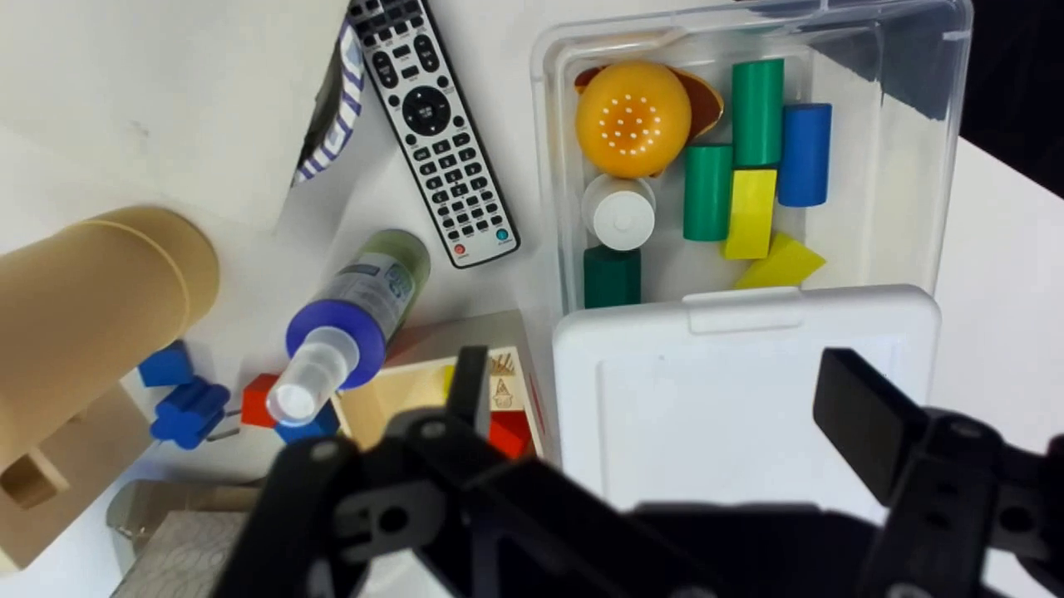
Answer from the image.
Q1. Before I do anything, I need to know how wide the blue cylinder at pixel (807, 117) is. Roughly is fine.
A1. about 1 inch

Q2. If I'm looking through this camera, how far away is the blue cylinder at pixel (807, 117)? Roughly is fine.
A2. about 14 inches

Q3. Looking at this photo, what's the depth of the box at pixel (874, 52)? Roughly is fine.
A3. about 15 inches

